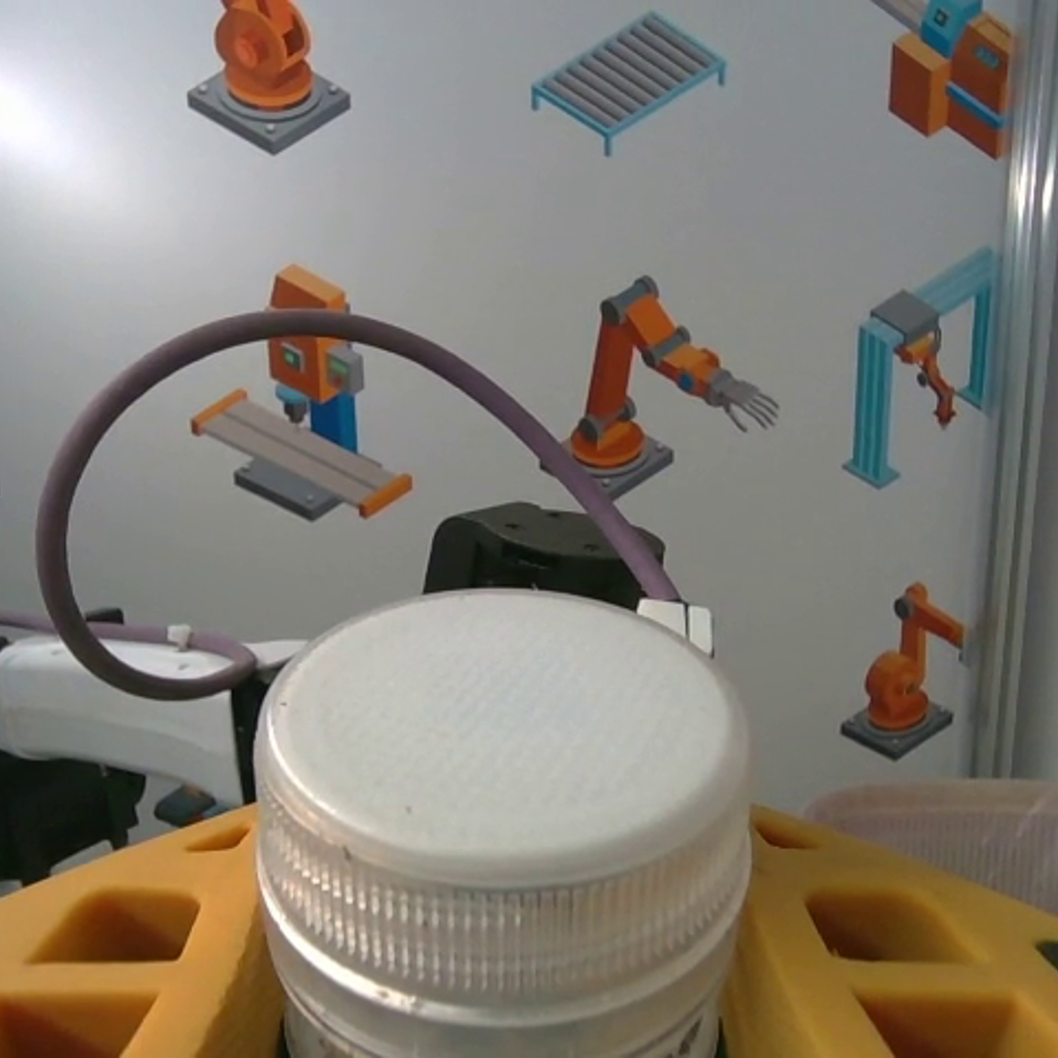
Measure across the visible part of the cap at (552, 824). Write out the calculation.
Real size ~ 3.6 cm
Edges: (258, 824), (748, 824)
Size in pixels = 748 - 258 = 490 px
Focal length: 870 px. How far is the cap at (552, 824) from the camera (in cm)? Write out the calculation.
Depth = focal length * real size / size in pixels = 870 * 3.6 / 490 = 6.4 cm
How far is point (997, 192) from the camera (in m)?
0.800
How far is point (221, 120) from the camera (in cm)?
68.0
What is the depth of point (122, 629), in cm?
40.3
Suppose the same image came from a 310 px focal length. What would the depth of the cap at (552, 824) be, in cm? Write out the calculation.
Depth = focal length * real size / size in pixels = 310 * 3.6 / 490 = 2.3 cm
